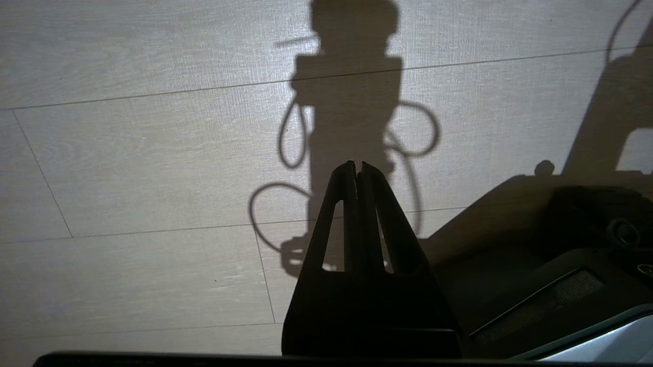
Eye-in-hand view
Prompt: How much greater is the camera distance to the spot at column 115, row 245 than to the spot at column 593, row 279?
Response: 24.9 centimeters

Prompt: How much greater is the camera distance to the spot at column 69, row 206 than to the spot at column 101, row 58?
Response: 8.9 centimeters

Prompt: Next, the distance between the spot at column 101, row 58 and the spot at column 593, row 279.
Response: 56.6 centimeters

